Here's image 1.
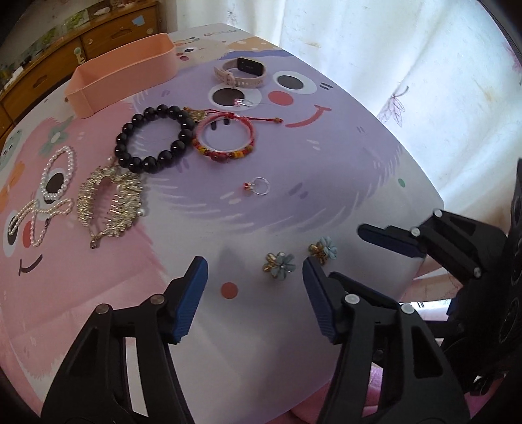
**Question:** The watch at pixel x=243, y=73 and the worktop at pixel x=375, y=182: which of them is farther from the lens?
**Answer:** the watch

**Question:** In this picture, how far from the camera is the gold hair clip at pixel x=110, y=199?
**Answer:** 152 millimeters

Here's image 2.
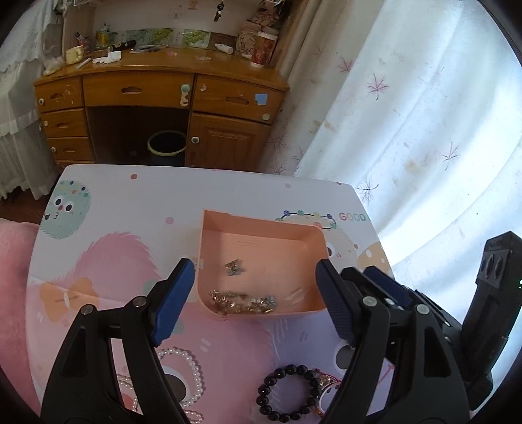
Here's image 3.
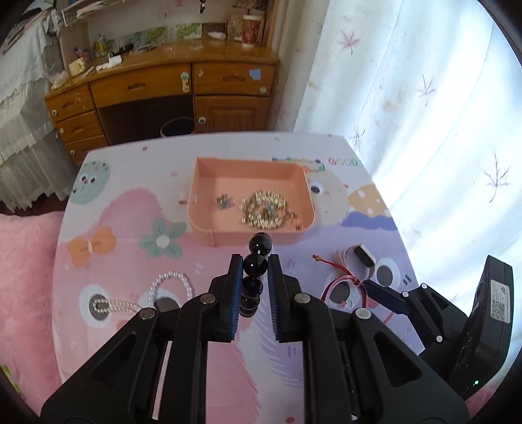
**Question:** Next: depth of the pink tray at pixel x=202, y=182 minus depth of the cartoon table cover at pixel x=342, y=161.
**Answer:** -91 millimeters

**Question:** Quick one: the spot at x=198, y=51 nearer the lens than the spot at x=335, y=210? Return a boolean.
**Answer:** false

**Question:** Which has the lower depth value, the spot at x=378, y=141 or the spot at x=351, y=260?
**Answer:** the spot at x=351, y=260

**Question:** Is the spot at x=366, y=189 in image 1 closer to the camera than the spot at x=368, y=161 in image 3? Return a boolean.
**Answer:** true

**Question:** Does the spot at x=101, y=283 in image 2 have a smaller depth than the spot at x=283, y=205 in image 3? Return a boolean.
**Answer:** true

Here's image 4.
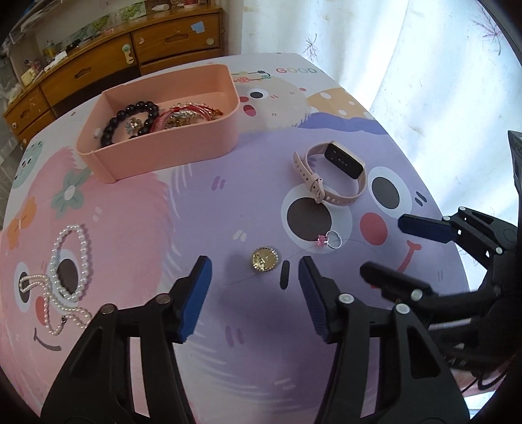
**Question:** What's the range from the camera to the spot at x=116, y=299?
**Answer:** 124 millimeters

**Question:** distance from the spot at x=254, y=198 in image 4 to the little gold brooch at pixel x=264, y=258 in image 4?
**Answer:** 55 millimeters

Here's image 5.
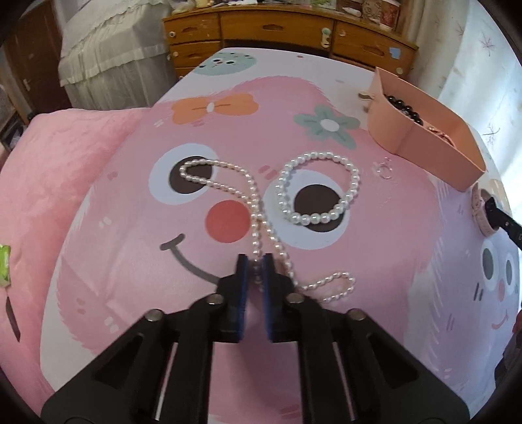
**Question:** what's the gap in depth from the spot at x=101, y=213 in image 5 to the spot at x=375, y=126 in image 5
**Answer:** 27 millimeters

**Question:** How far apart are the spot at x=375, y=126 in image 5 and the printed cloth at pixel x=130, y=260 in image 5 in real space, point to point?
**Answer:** 269 millimeters

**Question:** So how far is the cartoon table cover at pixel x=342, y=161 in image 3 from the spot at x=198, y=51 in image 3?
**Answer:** 743 millimeters

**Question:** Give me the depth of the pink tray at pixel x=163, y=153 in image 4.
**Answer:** 167 millimeters

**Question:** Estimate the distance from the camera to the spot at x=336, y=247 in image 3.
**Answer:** 306 millimeters

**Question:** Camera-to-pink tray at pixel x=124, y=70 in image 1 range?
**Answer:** 168 millimeters

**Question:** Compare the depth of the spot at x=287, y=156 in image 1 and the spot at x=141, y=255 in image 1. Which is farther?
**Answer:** the spot at x=287, y=156 in image 1

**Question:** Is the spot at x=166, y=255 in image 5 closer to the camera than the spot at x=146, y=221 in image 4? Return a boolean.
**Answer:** true

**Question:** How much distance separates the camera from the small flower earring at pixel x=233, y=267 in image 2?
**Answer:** 260 millimeters

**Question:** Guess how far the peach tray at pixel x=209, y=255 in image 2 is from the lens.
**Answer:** 264 millimeters

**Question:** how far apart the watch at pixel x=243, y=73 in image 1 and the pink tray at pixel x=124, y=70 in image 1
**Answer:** 166 millimeters

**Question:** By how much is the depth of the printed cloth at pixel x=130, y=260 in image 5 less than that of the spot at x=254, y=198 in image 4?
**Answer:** 43 millimeters

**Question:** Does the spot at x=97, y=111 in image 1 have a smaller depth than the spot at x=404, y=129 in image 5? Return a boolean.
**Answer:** false

